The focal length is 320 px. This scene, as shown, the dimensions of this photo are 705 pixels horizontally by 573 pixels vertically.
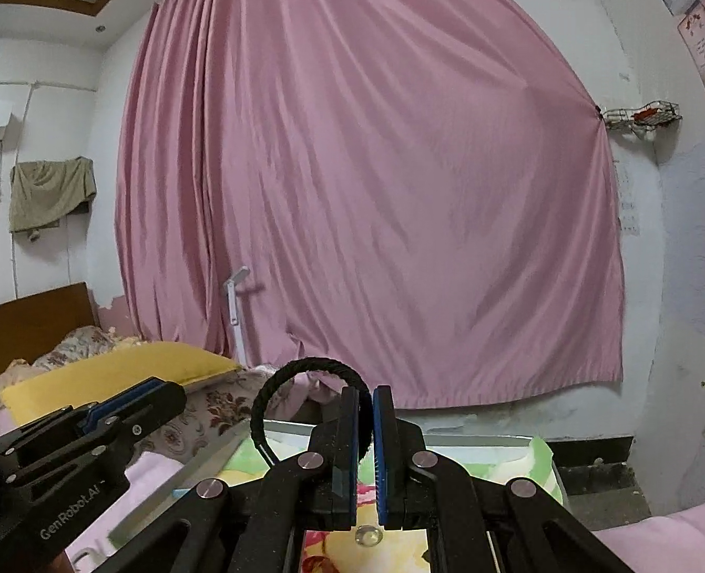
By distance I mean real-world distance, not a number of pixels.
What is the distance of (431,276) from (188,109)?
1351 millimetres

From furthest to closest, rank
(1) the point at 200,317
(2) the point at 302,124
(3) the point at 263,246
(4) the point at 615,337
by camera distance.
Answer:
(1) the point at 200,317, (3) the point at 263,246, (2) the point at 302,124, (4) the point at 615,337

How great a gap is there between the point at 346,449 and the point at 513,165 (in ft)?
3.524

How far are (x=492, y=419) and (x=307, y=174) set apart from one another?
1.187m

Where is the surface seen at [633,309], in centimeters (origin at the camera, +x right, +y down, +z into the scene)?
(101.1, 5.6, 83.3)

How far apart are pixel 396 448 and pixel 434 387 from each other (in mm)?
1145

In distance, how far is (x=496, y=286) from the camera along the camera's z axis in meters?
1.005

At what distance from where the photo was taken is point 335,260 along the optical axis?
1.208 metres

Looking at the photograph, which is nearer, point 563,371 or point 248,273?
point 563,371

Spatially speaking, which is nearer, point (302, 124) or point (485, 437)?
point (485, 437)

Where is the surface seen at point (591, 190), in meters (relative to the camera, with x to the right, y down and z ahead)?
(0.791, -0.345, 0.831)

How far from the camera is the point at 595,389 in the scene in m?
0.918

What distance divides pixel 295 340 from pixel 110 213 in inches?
67.07

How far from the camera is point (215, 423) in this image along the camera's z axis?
692mm

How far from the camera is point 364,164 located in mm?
1102

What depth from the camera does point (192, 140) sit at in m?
1.268

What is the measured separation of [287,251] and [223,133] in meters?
0.662

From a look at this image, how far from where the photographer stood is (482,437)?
29.5 cm

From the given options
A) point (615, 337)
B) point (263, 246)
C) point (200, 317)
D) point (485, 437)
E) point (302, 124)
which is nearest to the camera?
point (485, 437)

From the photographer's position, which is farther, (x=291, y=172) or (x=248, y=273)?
(x=248, y=273)

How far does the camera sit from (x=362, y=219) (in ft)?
3.761

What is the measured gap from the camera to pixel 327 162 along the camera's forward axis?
1150 mm

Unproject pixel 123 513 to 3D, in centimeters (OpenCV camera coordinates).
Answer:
(-24.0, 22.5, 20.5)
